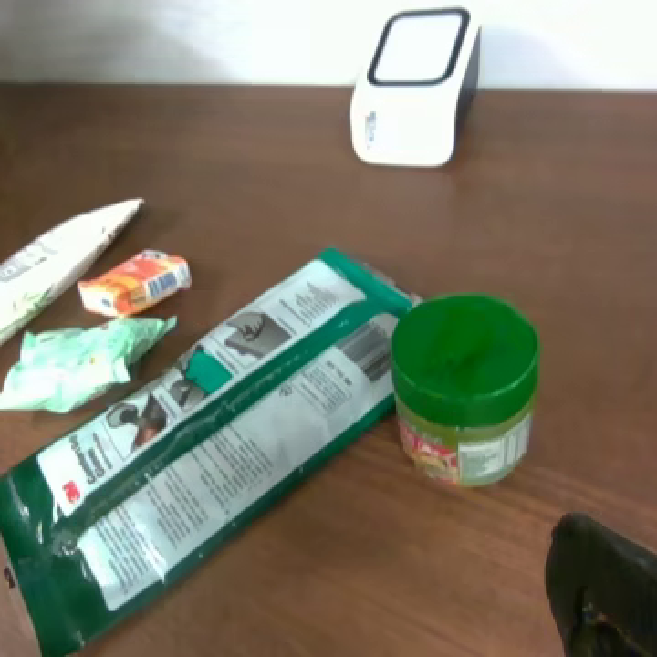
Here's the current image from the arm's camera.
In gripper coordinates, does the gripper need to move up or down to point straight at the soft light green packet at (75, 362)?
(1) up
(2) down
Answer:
2
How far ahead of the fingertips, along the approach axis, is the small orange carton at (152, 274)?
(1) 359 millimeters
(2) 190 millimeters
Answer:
1
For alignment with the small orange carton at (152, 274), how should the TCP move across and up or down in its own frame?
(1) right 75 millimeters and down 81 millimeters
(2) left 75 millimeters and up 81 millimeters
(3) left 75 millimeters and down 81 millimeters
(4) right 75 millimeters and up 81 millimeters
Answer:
3
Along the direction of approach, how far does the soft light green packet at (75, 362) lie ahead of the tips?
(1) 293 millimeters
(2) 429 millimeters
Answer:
1
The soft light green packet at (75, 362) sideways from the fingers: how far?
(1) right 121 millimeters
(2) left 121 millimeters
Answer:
2
